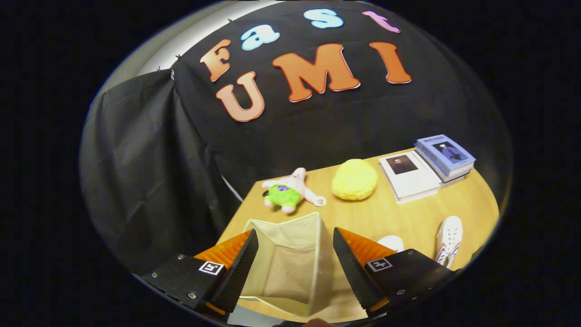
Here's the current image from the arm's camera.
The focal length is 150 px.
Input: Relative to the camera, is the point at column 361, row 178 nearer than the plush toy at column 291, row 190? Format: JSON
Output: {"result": true}
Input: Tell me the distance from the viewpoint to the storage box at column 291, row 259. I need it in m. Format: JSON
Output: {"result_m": 0.330}
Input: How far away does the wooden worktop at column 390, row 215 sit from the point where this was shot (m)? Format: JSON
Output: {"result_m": 0.336}
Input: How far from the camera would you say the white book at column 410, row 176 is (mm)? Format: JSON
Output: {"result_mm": 385}
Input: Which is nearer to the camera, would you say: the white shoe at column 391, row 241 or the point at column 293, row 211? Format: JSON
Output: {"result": "white shoe at column 391, row 241"}
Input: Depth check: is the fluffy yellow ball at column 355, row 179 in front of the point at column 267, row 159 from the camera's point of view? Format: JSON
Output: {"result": true}
